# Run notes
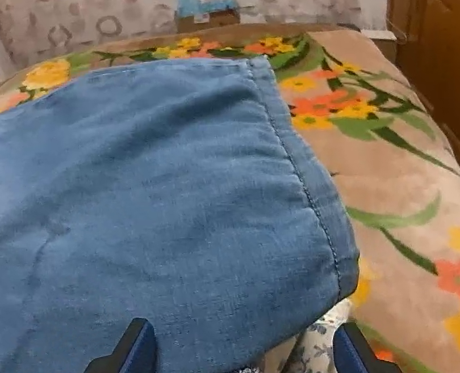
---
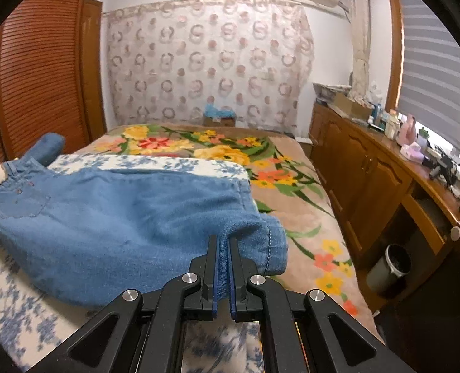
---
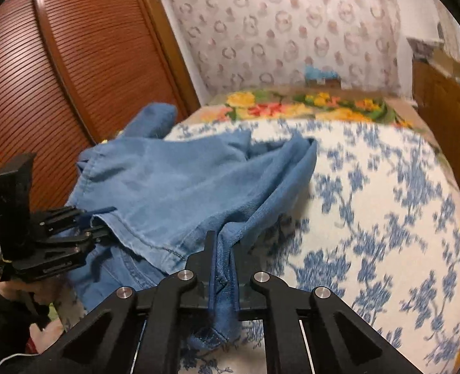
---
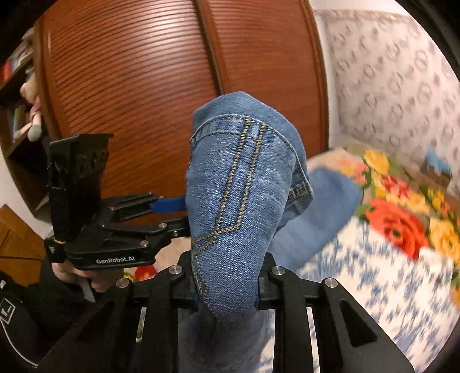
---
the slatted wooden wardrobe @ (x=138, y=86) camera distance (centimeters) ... 52.5
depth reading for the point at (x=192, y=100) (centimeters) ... 65.2
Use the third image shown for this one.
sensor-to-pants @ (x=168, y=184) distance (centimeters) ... 23.9
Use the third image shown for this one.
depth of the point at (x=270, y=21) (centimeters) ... 135.6
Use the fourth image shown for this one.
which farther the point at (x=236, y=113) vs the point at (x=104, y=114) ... point at (x=104, y=114)
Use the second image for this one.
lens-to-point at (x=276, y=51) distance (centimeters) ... 155.6
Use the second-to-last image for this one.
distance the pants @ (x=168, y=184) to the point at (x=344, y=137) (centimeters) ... 26.8
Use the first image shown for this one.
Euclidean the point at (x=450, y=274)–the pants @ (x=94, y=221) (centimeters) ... 46.2
